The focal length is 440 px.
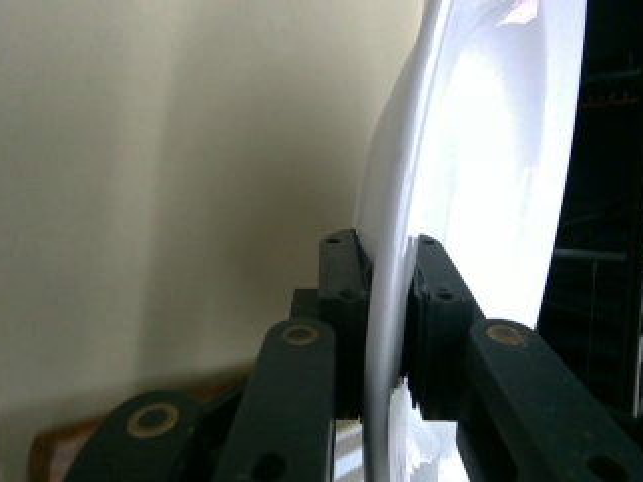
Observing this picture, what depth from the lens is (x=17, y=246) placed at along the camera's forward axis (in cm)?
12.4

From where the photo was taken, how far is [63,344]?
0.440 ft

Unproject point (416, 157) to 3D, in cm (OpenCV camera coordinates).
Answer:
(1.5, -1.3, 7.0)

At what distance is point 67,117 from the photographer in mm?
132

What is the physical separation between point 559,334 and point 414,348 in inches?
75.53

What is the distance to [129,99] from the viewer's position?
146 mm

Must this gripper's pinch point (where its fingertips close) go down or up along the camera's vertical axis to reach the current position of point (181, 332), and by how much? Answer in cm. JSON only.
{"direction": "down", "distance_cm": 2.8}

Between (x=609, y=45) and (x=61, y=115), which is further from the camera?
(x=609, y=45)

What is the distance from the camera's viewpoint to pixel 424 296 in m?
0.078

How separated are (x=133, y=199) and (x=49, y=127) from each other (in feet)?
0.104

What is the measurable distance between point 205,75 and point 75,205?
0.226 ft

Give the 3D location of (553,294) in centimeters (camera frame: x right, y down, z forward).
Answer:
(93.0, 21.3, 170.5)

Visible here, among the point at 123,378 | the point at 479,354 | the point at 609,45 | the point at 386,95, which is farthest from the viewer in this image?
the point at 609,45

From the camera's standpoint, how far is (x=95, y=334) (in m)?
0.141

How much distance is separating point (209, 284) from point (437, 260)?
0.106 meters

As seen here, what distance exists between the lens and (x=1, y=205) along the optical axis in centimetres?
12.1

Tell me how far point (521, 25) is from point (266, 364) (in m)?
0.164

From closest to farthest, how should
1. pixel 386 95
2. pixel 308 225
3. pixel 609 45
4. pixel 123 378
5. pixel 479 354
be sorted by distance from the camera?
pixel 479 354, pixel 123 378, pixel 308 225, pixel 386 95, pixel 609 45

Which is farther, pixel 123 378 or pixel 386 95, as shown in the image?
pixel 386 95

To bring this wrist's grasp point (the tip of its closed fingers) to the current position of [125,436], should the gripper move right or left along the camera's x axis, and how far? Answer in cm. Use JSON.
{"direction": "left", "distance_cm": 3.7}

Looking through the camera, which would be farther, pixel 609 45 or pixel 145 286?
pixel 609 45

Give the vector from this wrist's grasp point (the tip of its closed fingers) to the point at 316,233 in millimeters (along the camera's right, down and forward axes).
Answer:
(-16, -10, 109)

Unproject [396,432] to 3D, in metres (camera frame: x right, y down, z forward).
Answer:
(0.014, 0.034, 0.077)

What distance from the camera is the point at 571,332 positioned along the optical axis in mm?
1687

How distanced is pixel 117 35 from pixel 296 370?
0.131 metres

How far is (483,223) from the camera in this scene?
17.6 centimetres

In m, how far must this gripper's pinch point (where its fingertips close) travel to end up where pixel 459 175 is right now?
0.074
